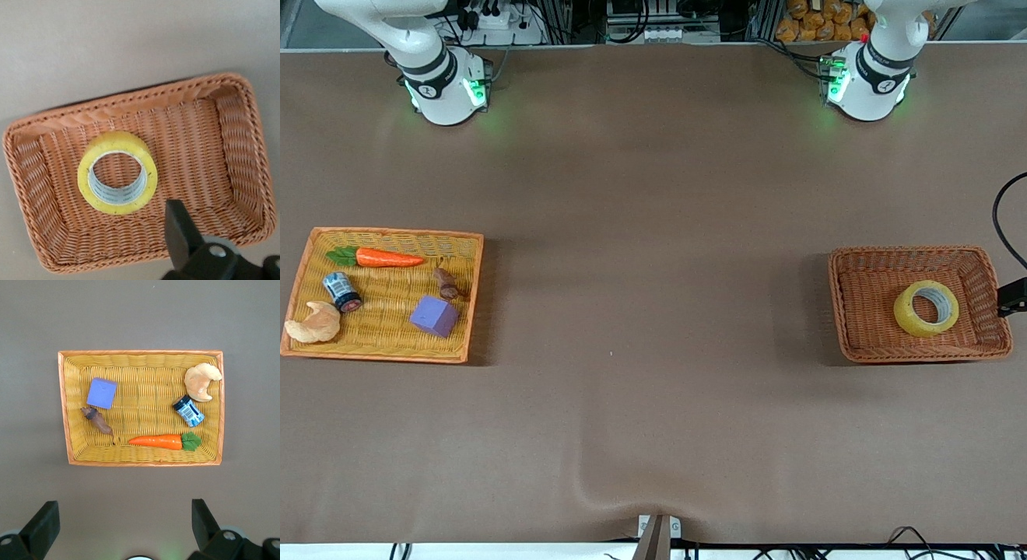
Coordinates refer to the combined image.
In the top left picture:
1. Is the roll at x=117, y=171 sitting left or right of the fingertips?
I'd say right.
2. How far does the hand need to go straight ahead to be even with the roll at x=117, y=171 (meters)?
0.317 meters in the pointing direction.
